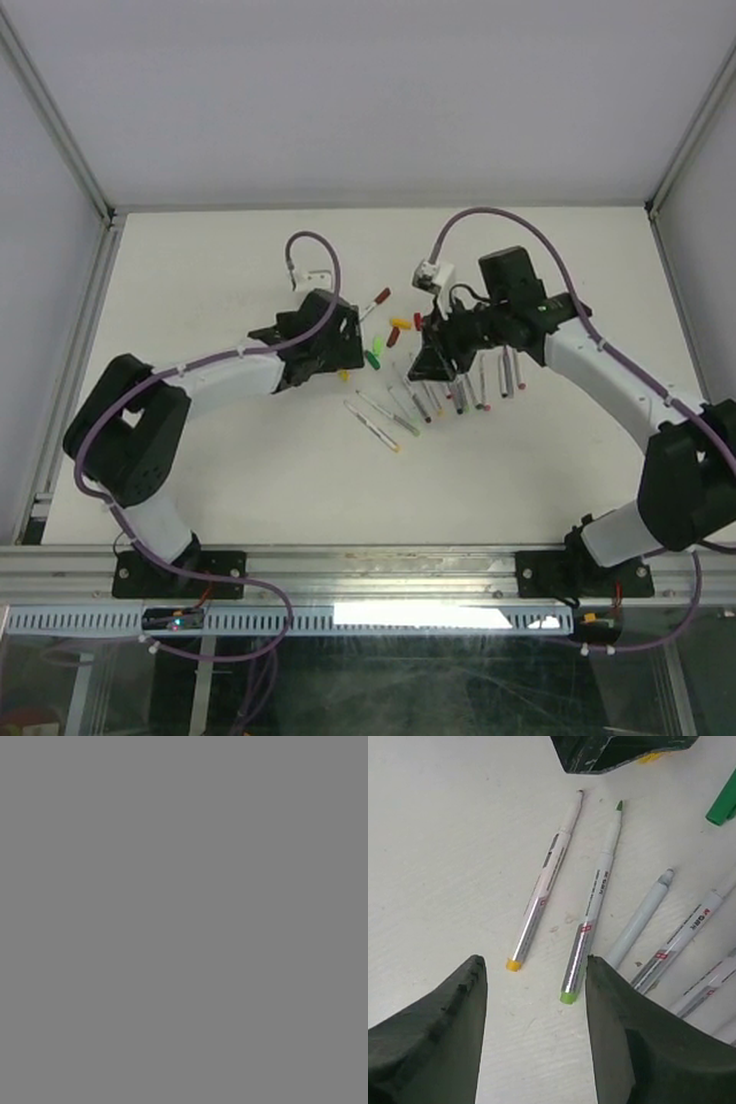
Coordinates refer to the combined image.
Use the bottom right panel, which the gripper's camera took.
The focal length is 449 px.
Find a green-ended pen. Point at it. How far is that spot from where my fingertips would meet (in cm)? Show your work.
Where the fingertips would meet: pixel (536, 966), depth: about 14.9 cm
Green-ended pen: pixel (591, 904), depth: about 29.0 cm
Forward = object depth - fingertip depth = 29.0 - 14.9 = 14.1 cm
Right of the fingertips: about 3.4 cm
Down from the fingertips: about -2.3 cm
Total distance = sqrt(forward^2 + right^2 + down^2) = sqrt(14.1^2 + 3.4^2 + (-2.3)^2) = 14.7 cm
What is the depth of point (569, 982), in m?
0.290
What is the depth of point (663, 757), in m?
0.286
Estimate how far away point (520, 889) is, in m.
0.314
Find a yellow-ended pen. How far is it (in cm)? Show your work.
Pixel: (545, 880)
Edge pixels: (512, 971), (580, 790)
Apparent size = sqrt((580 - 512)^2 + (971 - 790)^2) = 193 px
Real size: about 13.0 cm
Distance = focal length * real size / apparent size = 449 * 13.0 / 193 = 30.2 cm
